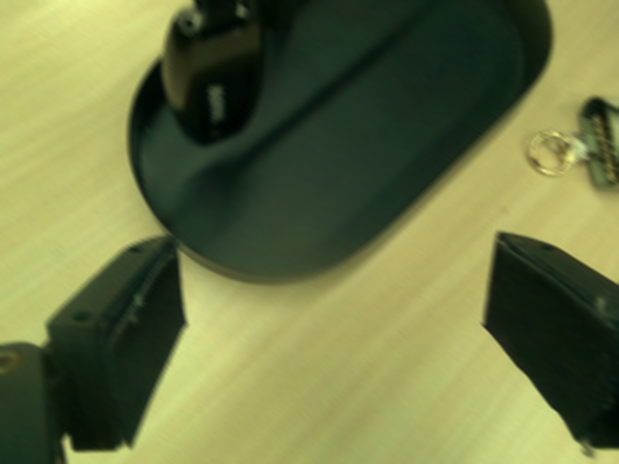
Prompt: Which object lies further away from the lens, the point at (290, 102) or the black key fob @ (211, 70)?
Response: The point at (290, 102)

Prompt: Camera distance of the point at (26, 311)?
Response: 21.0 centimetres

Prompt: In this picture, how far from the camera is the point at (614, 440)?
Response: 7.2 centimetres

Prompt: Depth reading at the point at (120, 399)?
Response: 6.7 centimetres

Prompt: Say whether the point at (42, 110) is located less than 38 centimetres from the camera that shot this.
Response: Yes

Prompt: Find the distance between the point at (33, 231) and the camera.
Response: 22.1 centimetres

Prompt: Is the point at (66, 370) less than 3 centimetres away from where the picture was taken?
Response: No

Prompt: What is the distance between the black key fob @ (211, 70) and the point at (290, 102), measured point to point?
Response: 9.8 centimetres

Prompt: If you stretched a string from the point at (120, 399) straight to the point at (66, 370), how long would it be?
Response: 1.0 centimetres

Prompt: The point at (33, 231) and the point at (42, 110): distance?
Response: 7.3 centimetres

